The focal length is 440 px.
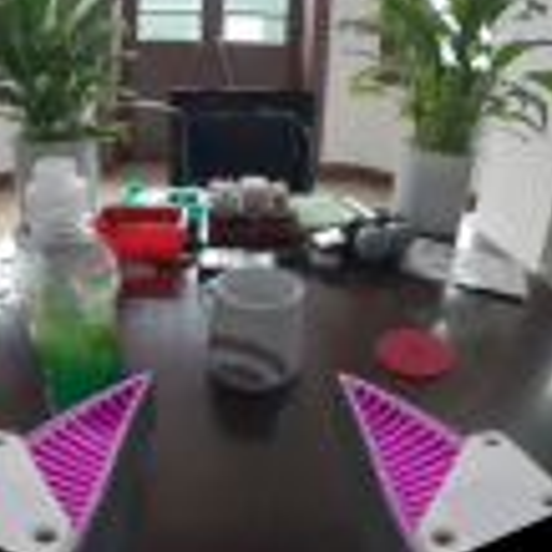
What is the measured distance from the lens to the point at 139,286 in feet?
1.88

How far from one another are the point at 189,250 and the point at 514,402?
1.653 feet

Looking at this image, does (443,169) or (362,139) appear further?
(362,139)

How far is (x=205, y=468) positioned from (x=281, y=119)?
0.99 meters

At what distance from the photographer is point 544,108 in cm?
69.0

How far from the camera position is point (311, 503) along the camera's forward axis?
306 millimetres

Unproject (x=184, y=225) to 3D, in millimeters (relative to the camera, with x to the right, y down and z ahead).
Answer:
(-136, -74, 647)

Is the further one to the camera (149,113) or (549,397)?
(149,113)

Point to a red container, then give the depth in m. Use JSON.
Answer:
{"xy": [149, 235], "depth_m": 0.608}

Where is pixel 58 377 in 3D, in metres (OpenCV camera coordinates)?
(-0.150, 0.076, 0.280)

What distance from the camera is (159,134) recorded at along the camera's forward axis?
3785 millimetres

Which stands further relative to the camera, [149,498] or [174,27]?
[174,27]

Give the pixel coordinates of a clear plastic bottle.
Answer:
(73, 321)

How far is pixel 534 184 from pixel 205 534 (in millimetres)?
1447

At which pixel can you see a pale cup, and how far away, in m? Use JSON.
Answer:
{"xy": [260, 326], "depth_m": 0.388}

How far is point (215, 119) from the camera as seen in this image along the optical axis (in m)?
1.14

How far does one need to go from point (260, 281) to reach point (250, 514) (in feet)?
0.75

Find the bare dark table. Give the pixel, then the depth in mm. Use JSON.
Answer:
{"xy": [255, 514], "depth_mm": 294}

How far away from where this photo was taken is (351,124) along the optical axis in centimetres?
359.7

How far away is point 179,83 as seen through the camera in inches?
144.20

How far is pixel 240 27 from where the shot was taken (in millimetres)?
3438
